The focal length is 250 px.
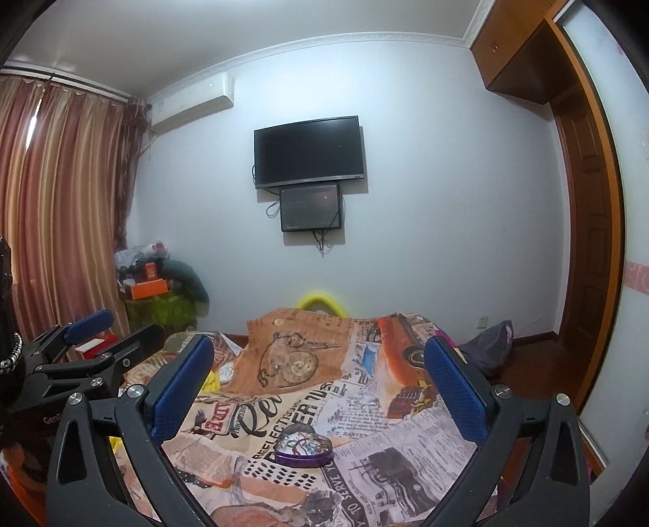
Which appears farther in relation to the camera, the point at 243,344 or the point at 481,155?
the point at 481,155

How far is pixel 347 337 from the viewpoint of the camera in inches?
37.64

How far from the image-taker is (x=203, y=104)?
1.527 meters

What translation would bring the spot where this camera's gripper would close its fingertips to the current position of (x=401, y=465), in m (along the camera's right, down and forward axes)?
(0.141, 0.293, 0.172)

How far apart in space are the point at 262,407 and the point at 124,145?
238.5cm

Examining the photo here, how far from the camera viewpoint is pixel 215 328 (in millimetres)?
1927

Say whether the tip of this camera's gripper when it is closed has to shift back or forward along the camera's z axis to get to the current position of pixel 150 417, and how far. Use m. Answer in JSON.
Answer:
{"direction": "back", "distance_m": 0.067}

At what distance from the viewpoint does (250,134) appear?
1.626 m

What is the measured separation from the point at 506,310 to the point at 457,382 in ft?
6.498

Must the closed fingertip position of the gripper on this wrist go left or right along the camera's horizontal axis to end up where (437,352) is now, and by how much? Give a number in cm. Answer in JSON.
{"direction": "right", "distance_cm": 5.7}

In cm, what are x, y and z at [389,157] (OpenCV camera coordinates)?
(47.9, -71.9, 148.1)

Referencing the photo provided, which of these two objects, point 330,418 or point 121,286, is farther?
point 121,286

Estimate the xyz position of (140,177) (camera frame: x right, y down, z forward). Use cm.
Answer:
(-168.3, -86.9, 186.0)

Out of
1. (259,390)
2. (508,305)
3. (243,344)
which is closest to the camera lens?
(259,390)

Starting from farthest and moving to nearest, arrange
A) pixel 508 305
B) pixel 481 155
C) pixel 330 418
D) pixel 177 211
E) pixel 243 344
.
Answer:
pixel 177 211 → pixel 508 305 → pixel 481 155 → pixel 243 344 → pixel 330 418

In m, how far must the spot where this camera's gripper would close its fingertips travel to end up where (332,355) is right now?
0.720

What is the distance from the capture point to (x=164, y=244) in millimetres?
1888

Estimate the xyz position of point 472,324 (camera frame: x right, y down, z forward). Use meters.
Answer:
(1.148, 0.419, 1.549)

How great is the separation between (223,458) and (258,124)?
1909mm

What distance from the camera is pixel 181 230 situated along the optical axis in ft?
6.049

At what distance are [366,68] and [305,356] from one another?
189.2 cm

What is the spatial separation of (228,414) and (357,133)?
1596 millimetres

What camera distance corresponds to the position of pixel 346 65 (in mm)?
1403

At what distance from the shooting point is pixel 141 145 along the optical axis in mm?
1809

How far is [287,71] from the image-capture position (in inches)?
58.60

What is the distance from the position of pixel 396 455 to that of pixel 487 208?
1.661 metres

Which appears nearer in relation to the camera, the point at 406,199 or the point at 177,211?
the point at 406,199
